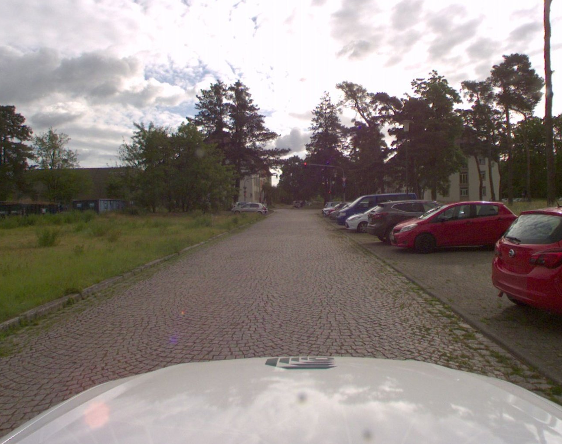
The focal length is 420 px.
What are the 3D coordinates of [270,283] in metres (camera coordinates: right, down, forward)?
(-0.17, 1.11, 7.94)

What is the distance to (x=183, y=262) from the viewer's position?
38.1 feet

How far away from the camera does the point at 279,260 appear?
11.2 meters

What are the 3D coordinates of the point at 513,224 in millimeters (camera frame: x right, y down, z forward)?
(3336, 34, 5911)

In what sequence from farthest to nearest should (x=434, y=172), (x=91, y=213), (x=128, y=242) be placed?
(x=434, y=172) > (x=91, y=213) > (x=128, y=242)

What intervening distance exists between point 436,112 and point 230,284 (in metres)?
59.5

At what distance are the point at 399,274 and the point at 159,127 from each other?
40708 millimetres

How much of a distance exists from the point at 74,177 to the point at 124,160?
37945 millimetres

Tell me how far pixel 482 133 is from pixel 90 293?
83.4m

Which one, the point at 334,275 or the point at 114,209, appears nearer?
the point at 334,275

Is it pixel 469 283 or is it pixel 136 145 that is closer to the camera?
pixel 469 283

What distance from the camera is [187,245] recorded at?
15319 millimetres

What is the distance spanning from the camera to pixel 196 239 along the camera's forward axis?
16.9 m

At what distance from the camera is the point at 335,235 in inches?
780

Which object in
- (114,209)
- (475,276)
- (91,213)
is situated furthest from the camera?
(114,209)

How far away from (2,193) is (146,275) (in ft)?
223

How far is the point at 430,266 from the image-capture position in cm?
997

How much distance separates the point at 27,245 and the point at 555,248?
1715 cm

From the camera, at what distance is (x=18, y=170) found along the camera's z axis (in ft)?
232

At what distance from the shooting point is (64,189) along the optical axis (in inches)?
2830

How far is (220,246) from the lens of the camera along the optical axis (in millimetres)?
15543

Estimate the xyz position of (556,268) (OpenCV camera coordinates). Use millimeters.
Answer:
(3187, 527, 4788)
